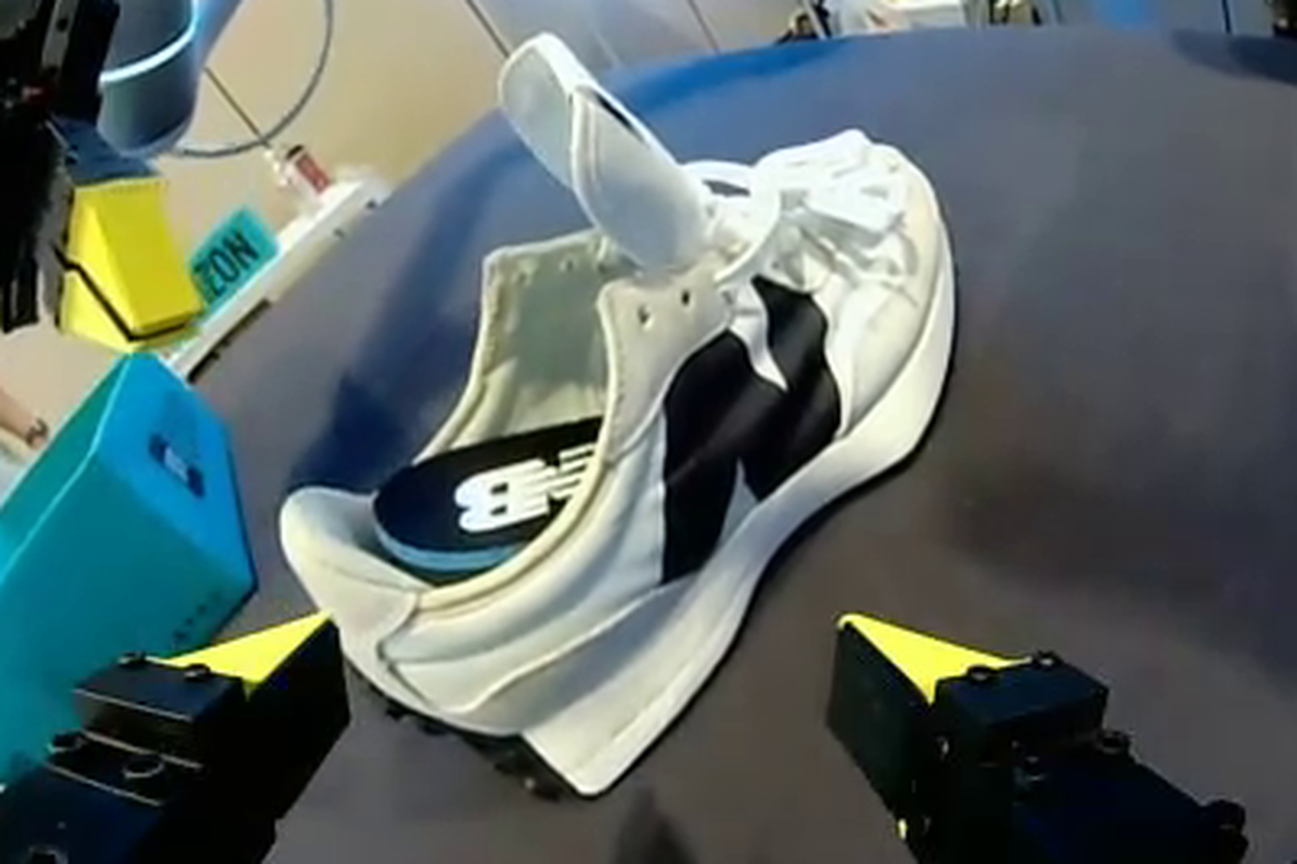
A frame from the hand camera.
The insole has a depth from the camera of 186 millimeters.
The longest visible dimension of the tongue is 76 millimeters.
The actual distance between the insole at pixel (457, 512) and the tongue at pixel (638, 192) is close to 100 millimeters.
